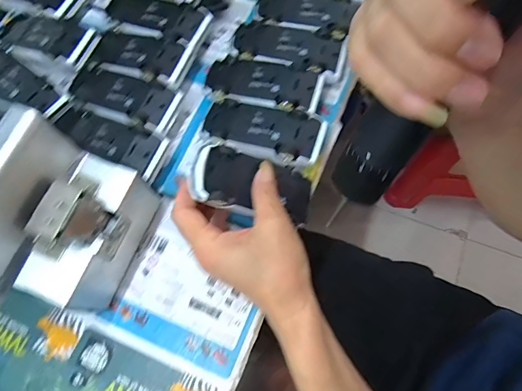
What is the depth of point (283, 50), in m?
0.41
